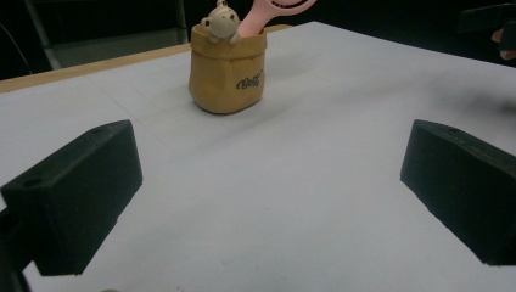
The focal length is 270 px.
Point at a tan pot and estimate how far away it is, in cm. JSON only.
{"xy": [226, 72], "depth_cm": 25.4}
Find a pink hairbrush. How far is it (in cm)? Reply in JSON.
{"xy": [254, 23], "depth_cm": 27.4}
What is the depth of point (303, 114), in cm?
29.2
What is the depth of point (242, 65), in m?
0.257
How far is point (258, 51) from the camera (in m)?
0.265
